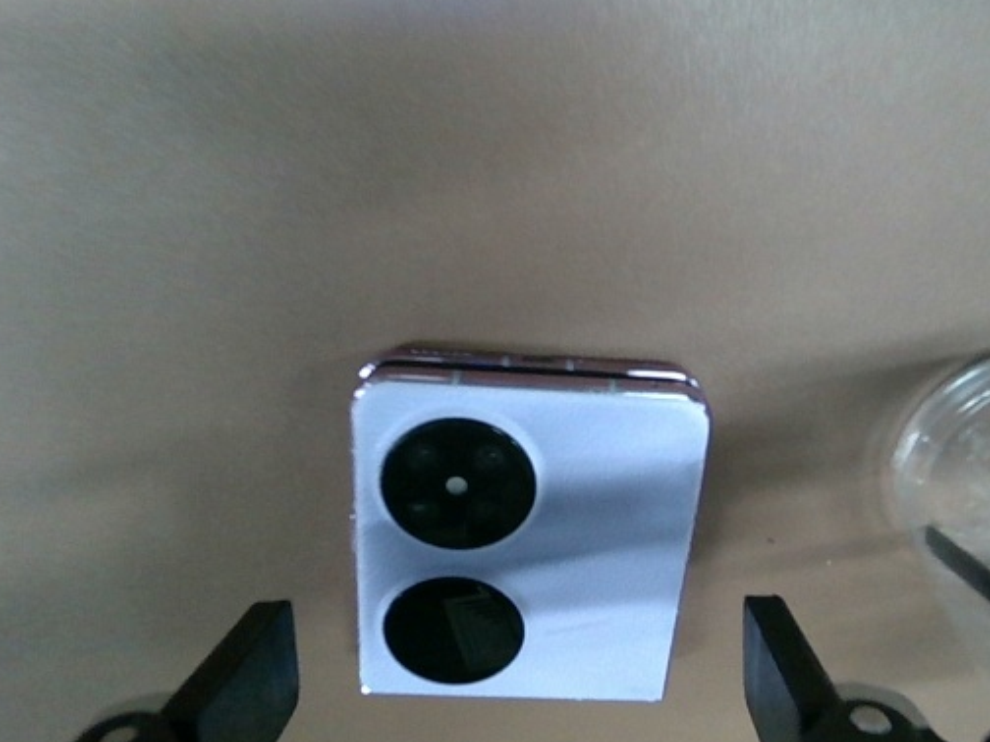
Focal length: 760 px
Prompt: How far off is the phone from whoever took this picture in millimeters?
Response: 162mm.

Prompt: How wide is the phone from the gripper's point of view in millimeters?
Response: 73mm.

